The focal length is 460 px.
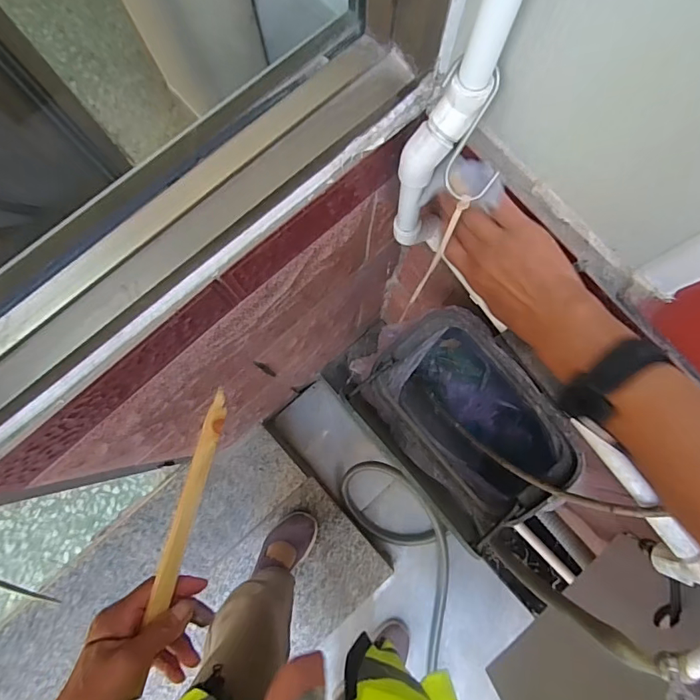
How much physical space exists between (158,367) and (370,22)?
0.308 meters

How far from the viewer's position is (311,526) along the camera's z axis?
1.062 m

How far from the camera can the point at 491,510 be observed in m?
0.563

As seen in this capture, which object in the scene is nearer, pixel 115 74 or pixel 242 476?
pixel 242 476

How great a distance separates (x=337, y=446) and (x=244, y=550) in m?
0.326

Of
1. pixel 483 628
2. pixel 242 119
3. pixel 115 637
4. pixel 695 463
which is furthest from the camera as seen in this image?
pixel 483 628

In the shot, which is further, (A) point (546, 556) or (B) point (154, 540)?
(A) point (546, 556)

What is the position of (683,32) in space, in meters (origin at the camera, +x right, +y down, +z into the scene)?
(0.153, -0.145, 0.210)

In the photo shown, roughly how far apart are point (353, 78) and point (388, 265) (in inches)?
15.47

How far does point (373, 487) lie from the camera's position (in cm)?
114.5

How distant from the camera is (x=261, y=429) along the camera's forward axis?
1039mm

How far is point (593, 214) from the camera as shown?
333 millimetres

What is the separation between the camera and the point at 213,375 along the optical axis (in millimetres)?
498

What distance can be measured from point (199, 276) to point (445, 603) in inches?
42.92

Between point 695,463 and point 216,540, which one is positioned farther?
point 216,540

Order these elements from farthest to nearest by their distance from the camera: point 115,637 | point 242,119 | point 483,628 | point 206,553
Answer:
point 483,628
point 206,553
point 115,637
point 242,119

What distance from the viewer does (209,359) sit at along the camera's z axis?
45.2cm

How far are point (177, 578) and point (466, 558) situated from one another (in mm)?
907

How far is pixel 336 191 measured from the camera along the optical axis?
37.2cm

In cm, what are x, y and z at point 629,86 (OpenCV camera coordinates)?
(15.0, -14.1, 24.6)

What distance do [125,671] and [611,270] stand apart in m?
0.477

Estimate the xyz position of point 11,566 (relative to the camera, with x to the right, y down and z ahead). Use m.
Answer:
(-0.741, 0.475, 1.011)

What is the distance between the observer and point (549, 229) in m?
0.349
